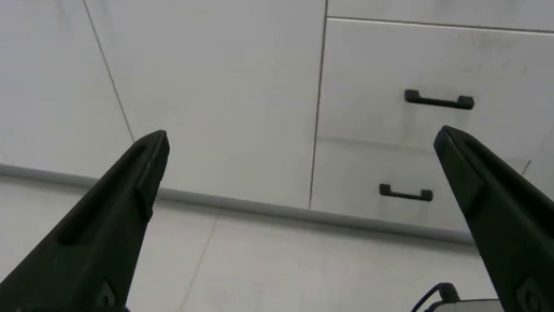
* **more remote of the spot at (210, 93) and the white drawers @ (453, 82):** the spot at (210, 93)
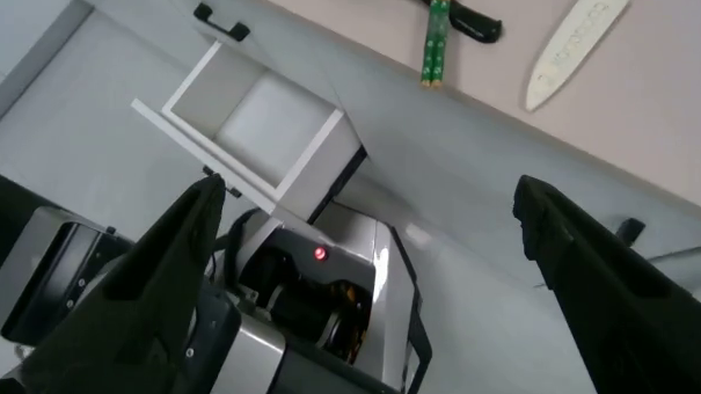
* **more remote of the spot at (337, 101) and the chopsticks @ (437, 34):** the spot at (337, 101)
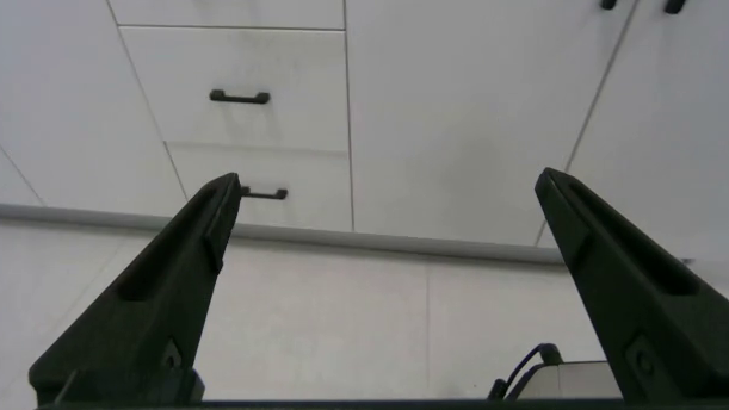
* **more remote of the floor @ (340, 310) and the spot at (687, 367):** the floor @ (340, 310)
